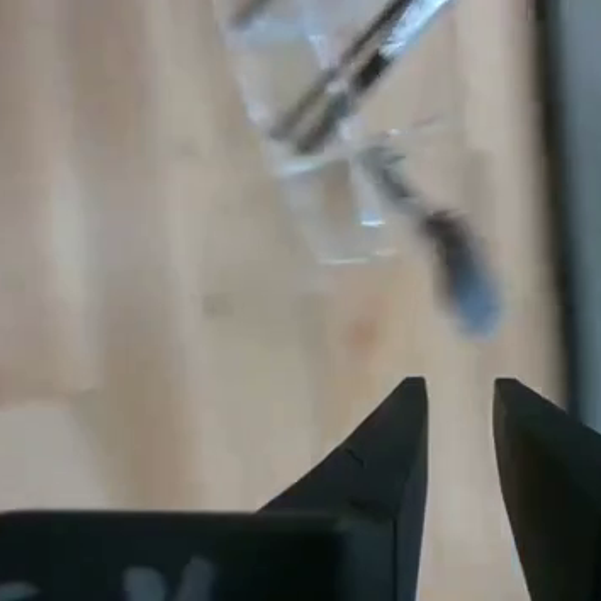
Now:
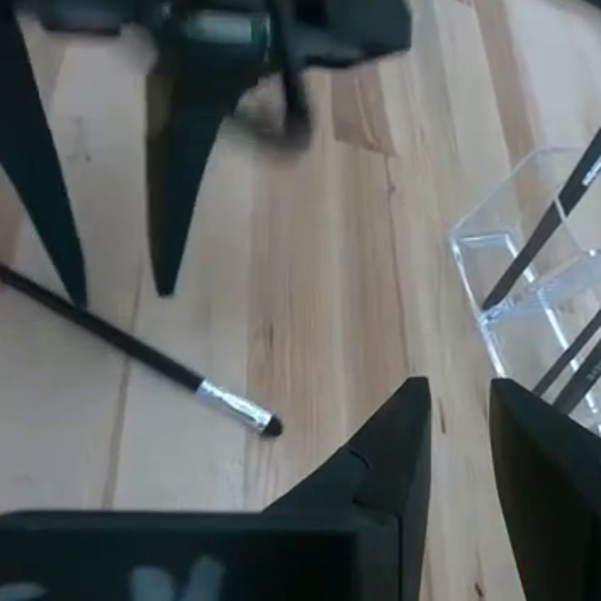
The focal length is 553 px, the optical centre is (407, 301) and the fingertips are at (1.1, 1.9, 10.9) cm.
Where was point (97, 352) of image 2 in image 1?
out of view
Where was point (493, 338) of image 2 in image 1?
[242, 58]
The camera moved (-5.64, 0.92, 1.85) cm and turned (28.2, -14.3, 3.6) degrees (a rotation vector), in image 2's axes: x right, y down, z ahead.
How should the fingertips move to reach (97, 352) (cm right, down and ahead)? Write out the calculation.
Same point in image 1: out of view, so can't triangulate
Estimated depth ≈ 19.6 cm
Right of the camera = (x − centre x) × depth ÷ focal length = (97 − 407) × 19.6 ÷ 553 = -11.0 cm
Down from the camera = (y − centre y) × depth ÷ focal length = (352 − 301) × 19.6 ÷ 553 = 1.8 cm
Offset = (right, down, depth) − fingertips = (-11.0, 1.8, 19.6) − (1.1, 1.9, 10.9) = (-12.1, -0.1, 8.7) cm
Would closing now pinch that exact spot? no
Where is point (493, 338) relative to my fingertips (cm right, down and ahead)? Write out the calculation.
Same point in image 1: (242, 58)
Lens distortion: small
With the camera's turn undone = (242, 58) rotated by (-28.2, 14.3, -3.6) degrees = (389, 354)
Disparity in x = 389 − 493 = -104 px
Pixels from centre = 389 − 407 = -18 px
Depth = (focal length × move right − pixels from centre × move ahead) ÷ disparity = (553 × (-5.64) − (-18) × 1.85) ÷ (-104) = (-3118.92 − (-33.3)) ÷ (-104) = -3085.62 ÷ (-104) = 29.7 cm
Right of the camera = (x − centre x) × depth ÷ focal length = (493 − 407) × 29.7 ÷ 553 = 4.6 cm
Down from the camera = (y − centre y) × depth ÷ focal length = (338 − 301) × 29.7 ÷ 553 = 2.0 cm
Offset = (right, down, depth) − fingertips = (4.6, 2.0, 29.7) − (1.1, 1.9, 10.9) = (3.5, 0.1, 18.8) cm
Would closing now pinch that exact spot? no
